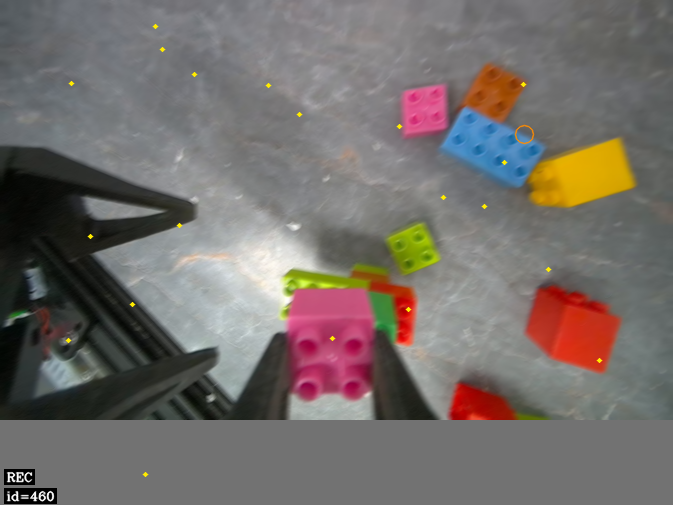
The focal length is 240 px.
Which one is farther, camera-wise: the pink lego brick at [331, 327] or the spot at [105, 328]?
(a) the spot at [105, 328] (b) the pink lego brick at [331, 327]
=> (a)
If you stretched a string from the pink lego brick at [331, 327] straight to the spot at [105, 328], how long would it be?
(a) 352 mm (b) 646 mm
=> (a)
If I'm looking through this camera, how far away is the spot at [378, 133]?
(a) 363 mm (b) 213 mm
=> (b)
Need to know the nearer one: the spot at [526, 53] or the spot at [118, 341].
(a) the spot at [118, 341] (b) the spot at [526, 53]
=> (b)
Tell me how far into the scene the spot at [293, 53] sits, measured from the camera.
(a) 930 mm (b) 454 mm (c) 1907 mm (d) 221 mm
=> (d)
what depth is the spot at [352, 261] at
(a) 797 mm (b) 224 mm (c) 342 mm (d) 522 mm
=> (b)
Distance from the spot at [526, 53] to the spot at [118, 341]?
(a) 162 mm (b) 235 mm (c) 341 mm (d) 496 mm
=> (d)
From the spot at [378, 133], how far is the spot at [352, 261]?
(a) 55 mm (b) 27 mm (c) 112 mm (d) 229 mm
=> (c)
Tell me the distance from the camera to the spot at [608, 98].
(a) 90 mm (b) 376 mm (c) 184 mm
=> (c)
